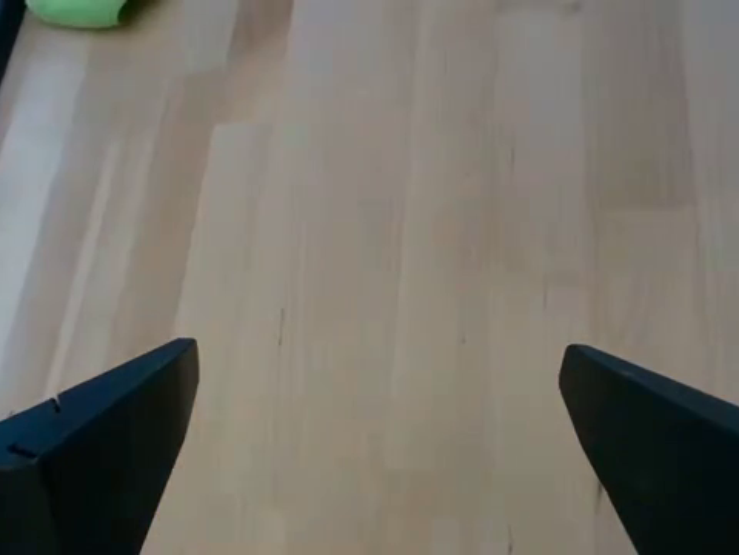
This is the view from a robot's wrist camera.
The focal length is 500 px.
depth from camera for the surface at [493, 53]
30.1 centimetres
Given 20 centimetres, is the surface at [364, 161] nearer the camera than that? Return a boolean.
false
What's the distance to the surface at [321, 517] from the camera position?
25.2 centimetres
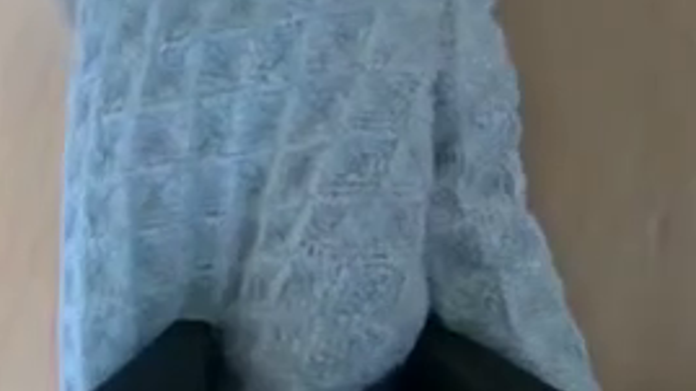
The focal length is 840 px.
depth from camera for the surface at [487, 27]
12.1 centimetres
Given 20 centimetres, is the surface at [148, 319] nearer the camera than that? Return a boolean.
true
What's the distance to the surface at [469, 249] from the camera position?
11.1 centimetres
